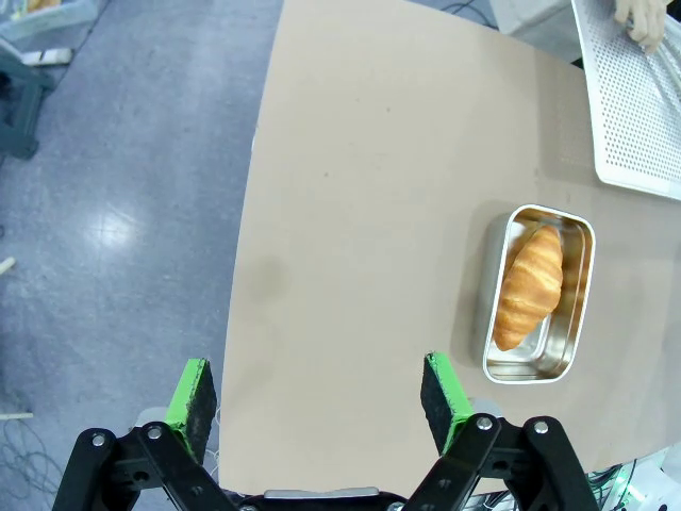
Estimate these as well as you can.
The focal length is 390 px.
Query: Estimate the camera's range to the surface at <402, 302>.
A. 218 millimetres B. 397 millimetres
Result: B
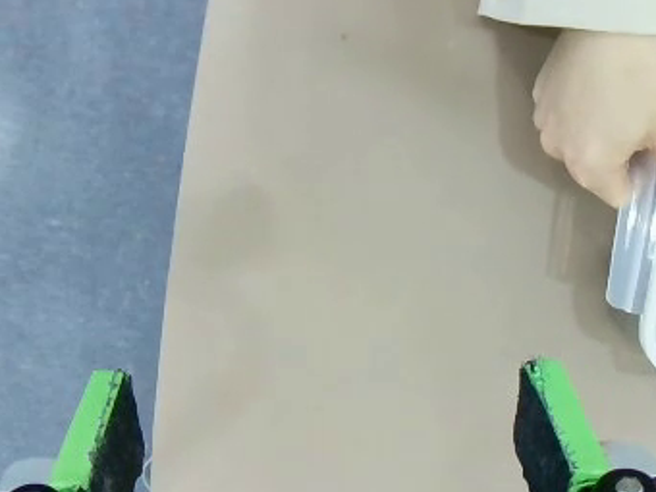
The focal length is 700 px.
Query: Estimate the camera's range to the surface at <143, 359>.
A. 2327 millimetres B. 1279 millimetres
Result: B
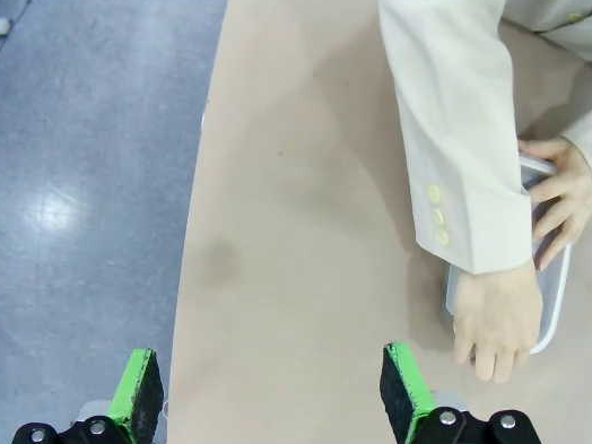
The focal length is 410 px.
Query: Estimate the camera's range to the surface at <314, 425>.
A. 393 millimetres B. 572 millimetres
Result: A
